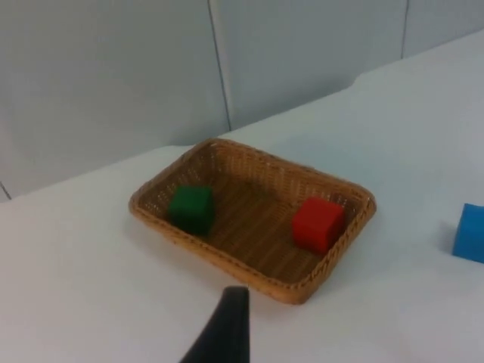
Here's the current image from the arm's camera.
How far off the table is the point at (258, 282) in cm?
It's 6.1 cm up.

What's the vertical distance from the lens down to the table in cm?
It's 46.7 cm up.

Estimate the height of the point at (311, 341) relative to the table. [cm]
It's 0.0 cm up.

